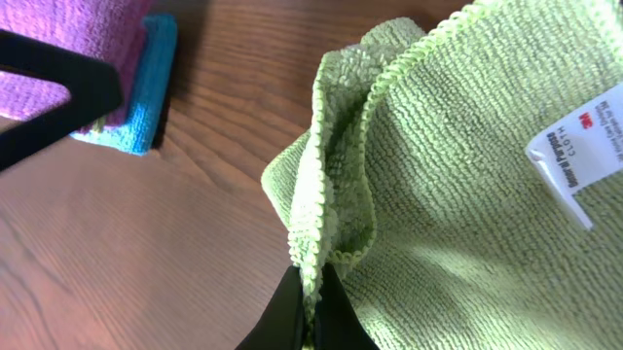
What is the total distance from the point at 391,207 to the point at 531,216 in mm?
59

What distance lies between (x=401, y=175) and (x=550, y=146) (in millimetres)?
64

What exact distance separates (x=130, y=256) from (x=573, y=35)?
34.9 cm

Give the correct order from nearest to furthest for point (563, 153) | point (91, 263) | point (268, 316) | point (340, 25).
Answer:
point (268, 316) < point (563, 153) < point (340, 25) < point (91, 263)

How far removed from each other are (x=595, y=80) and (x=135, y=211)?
335 millimetres

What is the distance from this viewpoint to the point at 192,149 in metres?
0.261

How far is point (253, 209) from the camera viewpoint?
222 millimetres

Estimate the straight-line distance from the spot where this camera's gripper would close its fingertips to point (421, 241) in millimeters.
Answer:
75

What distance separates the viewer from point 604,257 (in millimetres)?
127

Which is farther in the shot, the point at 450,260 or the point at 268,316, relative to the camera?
the point at 450,260

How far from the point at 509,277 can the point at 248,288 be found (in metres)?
0.156

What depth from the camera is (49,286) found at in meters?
0.372

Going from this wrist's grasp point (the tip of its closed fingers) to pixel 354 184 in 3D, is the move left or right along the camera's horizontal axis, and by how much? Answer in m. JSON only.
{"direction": "right", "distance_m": 0.021}

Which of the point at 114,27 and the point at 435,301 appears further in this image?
the point at 114,27

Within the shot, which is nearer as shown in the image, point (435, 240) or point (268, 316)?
point (268, 316)

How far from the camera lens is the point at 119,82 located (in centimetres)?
10.9

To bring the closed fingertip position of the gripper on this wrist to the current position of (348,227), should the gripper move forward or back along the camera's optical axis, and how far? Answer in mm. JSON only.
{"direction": "forward", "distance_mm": 41}

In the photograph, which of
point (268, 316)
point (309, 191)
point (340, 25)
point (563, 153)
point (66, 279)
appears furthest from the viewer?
point (66, 279)

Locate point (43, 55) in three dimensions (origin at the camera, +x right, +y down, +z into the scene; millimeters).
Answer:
(-78, -35, 92)

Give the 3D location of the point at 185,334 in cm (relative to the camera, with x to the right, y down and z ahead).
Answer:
(-9.6, 12.6, 24.5)

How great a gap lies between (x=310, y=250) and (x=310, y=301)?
17mm

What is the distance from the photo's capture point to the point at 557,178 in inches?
5.30

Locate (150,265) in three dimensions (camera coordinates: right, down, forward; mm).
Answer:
(-139, 81, 275)

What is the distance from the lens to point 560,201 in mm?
135

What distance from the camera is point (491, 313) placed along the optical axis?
13.4 cm

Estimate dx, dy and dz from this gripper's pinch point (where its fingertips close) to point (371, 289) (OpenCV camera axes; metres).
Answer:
(0.028, 0.016, 0.045)

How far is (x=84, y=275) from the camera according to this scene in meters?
0.332
